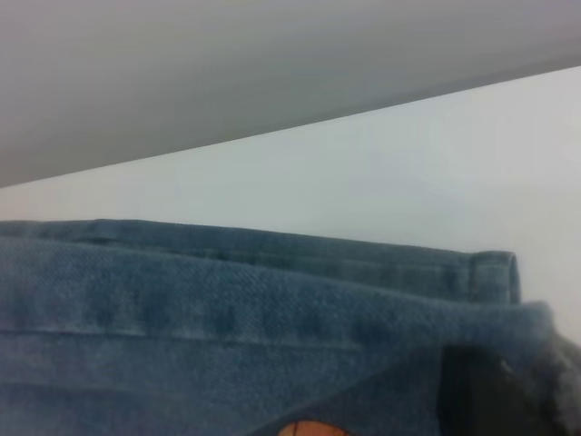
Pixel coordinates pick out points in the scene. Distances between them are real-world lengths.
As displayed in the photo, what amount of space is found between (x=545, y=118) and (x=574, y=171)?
4.1cm

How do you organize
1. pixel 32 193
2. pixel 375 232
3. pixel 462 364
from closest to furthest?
pixel 462 364
pixel 375 232
pixel 32 193

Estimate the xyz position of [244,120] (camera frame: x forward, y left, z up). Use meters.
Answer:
(0.419, 0.031, 0.078)

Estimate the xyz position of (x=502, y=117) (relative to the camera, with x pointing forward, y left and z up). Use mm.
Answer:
(321, -125, 61)

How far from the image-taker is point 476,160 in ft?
1.015

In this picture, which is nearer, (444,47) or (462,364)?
(462,364)

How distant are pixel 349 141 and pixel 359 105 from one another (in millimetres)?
77

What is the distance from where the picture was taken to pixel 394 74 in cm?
38.7

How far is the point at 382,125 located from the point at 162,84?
0.516 feet

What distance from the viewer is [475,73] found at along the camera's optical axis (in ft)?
1.275

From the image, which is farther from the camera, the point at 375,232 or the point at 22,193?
the point at 22,193

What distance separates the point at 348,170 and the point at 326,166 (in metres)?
0.015

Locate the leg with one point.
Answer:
(226, 309)

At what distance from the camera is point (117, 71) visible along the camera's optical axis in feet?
1.243

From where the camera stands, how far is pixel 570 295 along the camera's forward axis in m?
0.250

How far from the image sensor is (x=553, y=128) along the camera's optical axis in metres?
0.307

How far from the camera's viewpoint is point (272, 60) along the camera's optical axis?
0.376 metres

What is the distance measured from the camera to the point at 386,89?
399mm
